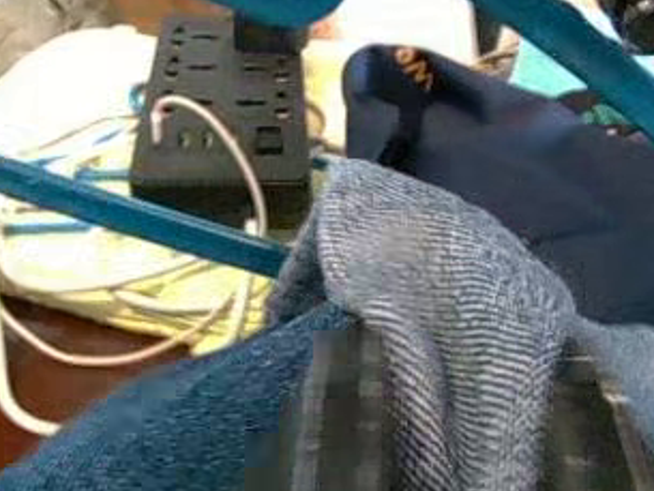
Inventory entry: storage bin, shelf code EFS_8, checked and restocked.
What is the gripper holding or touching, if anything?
It seems to be holding a piece of grey-blue ribbed fabric.

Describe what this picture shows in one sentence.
A gripper holds up grey-blue fabric in front of a cluttered surface with a black power strip, pale cables, a dark navy item and teal bars.

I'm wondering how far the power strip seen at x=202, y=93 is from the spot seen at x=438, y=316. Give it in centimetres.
44.0 centimetres

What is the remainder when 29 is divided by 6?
5

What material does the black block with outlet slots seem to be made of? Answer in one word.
Plastic

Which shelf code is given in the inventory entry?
EFS_8

